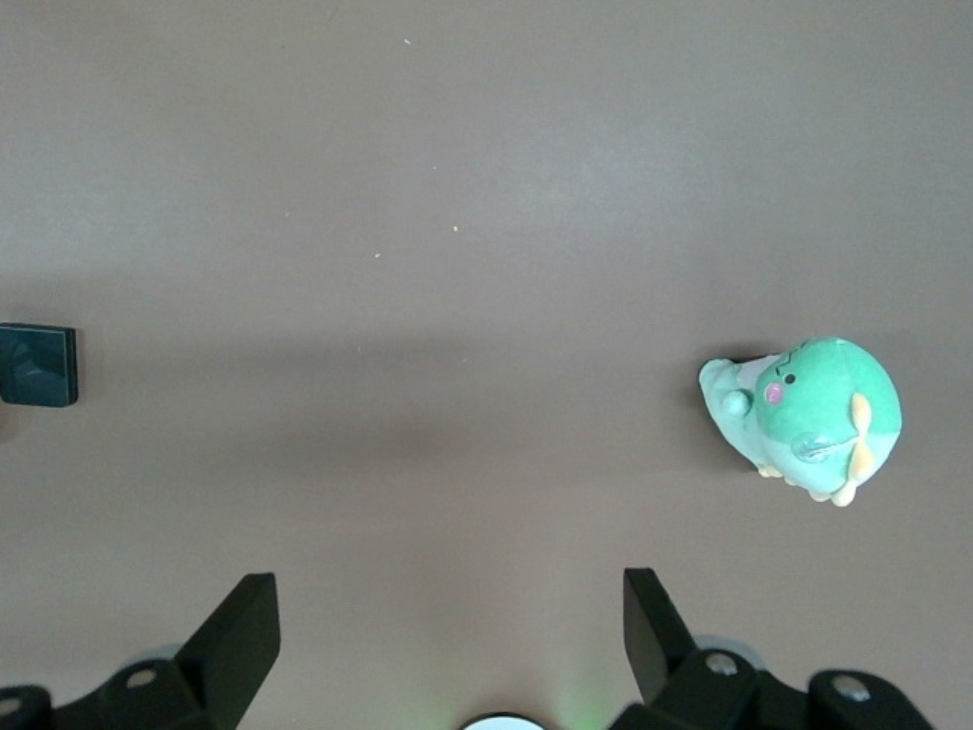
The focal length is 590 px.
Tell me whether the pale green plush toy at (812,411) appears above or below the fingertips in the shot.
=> Above
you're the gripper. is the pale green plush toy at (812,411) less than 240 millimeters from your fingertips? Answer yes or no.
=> No
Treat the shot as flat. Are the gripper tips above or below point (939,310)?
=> Below
